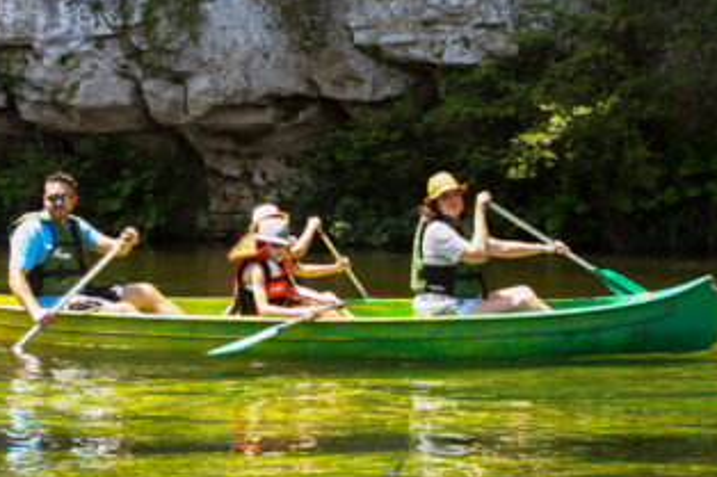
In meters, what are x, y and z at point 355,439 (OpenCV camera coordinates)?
(-0.02, 0.86, 6.16)

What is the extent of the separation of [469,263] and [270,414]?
2962 millimetres

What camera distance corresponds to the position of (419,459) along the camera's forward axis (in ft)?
18.5

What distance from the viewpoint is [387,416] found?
675 cm

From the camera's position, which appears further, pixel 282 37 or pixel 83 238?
pixel 282 37

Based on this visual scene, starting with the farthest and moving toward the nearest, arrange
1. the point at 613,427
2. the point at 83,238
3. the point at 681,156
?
the point at 681,156 > the point at 83,238 > the point at 613,427

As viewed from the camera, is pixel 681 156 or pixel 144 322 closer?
pixel 144 322

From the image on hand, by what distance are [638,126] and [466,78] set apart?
245cm

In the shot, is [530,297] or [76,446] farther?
[530,297]

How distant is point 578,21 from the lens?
18.7 m

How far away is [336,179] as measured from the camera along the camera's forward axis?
2138 centimetres

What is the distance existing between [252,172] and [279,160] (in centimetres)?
54

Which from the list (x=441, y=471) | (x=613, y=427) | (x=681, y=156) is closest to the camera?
(x=441, y=471)

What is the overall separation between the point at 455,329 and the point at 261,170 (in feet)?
46.6

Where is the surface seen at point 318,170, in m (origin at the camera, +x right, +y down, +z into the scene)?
(-0.61, -1.05, 21.48)

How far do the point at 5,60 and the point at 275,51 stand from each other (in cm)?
491

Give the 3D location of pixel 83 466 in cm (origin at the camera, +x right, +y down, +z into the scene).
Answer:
(-107, 89, 550)

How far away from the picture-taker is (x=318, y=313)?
29.8ft

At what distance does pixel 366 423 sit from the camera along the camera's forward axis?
6573 millimetres

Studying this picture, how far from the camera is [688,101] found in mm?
19210

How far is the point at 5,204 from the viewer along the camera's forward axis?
23.3 metres

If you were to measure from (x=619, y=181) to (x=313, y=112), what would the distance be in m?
5.17

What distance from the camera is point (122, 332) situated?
30.7 feet
